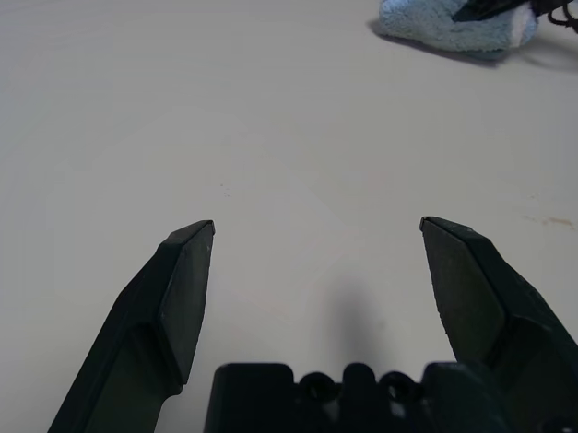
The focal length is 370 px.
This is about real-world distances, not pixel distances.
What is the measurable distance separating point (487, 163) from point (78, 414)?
291mm

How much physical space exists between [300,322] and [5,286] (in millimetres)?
130

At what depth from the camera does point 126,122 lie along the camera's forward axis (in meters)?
0.245

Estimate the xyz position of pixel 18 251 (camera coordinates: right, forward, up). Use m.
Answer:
(-0.126, 0.169, -0.016)

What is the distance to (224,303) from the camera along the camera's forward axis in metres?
0.167

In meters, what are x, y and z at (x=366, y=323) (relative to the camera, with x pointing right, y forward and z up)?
(0.036, 0.169, -0.050)

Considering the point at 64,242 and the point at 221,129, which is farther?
the point at 221,129

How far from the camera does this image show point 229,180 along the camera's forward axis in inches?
8.72

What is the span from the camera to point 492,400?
0.056m

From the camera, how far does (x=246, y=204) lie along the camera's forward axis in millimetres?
210

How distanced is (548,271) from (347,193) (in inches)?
4.88

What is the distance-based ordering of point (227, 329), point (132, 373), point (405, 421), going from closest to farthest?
point (405, 421) < point (132, 373) < point (227, 329)

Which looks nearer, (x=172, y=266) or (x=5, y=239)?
(x=172, y=266)

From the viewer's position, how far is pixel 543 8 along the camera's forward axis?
0.361 metres

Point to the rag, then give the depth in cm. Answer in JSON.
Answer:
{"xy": [442, 22], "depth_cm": 38.8}

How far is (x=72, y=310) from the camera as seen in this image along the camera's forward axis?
0.504 feet

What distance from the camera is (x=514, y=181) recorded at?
262 millimetres

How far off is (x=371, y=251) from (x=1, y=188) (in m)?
0.200
